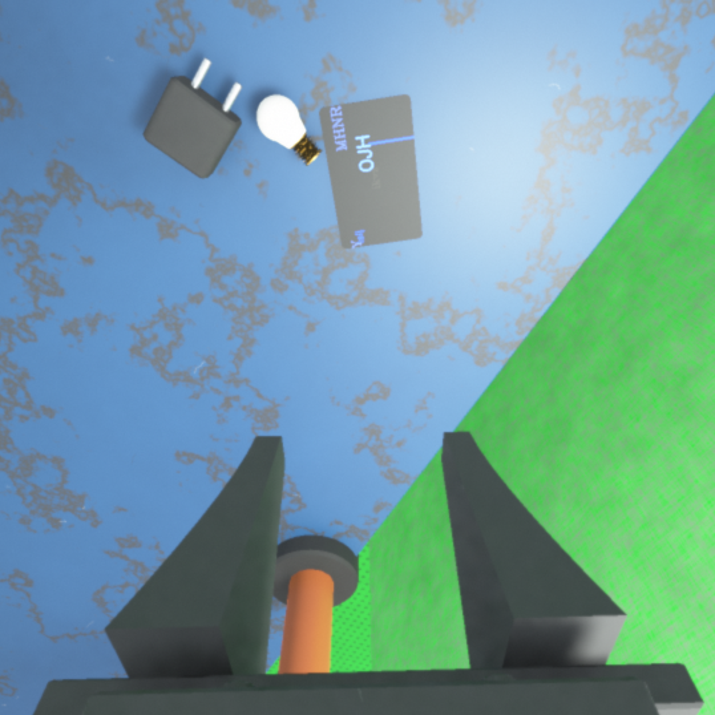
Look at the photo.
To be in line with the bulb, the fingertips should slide 3.9 centimetres left.
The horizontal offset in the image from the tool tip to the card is 1.0 centimetres right.
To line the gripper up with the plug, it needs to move 9.0 centimetres left.
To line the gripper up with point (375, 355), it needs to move 1.2 centimetres right.
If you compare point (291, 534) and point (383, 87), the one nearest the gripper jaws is point (383, 87).
